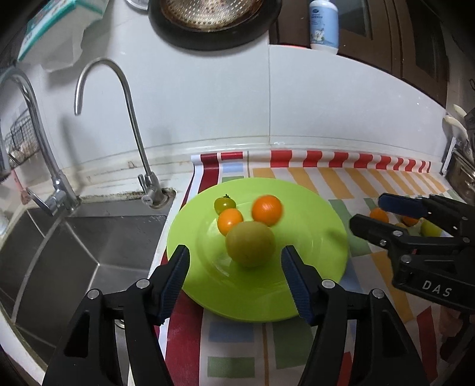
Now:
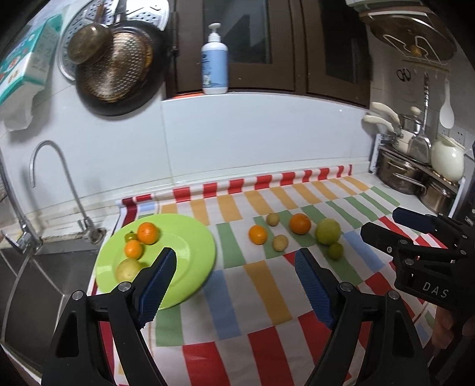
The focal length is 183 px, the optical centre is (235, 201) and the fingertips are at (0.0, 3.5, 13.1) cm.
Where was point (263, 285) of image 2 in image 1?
[389, 280]
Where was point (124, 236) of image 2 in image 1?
[214, 202]
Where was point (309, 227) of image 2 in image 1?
[417, 220]
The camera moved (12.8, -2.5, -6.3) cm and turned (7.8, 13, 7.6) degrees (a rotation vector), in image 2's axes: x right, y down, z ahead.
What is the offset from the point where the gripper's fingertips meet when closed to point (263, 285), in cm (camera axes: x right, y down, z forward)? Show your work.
Same point in image 1: (389, 280)
Lens distortion: too large to triangulate
Estimated depth ~ 24.2 cm
Right of the camera ~ 4.0 cm
Down from the camera ~ 12.1 cm
From the fingertips = (right, down, depth) - fingertips = (4.0, 12.1, 24.2) - (0.0, 3.5, 13.1) = (4.0, 8.6, 11.1) cm
Between the fingers? no
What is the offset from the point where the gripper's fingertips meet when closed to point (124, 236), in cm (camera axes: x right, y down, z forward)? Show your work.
Same point in image 1: (214, 202)
Lens distortion: too large to triangulate
Estimated depth ~ 29.2 cm
Right of the camera ~ -20.7 cm
Down from the camera ~ 6.5 cm
From the fingertips = (right, down, depth) - fingertips = (-20.7, 6.5, 29.2) - (0.0, 3.5, 13.1) = (-20.7, 3.0, 16.1) cm
Between the fingers? no
